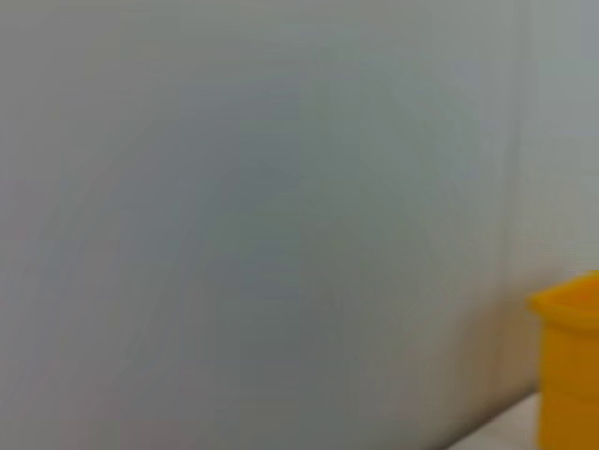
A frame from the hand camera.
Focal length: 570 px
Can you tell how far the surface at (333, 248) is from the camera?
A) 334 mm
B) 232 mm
A

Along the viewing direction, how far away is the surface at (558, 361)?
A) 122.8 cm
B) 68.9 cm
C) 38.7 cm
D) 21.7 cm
C

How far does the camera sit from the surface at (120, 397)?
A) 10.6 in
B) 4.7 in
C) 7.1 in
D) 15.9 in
A

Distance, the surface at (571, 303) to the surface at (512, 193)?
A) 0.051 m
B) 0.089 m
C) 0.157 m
B

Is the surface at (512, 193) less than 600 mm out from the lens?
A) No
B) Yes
B

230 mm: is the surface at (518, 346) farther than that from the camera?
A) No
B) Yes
B

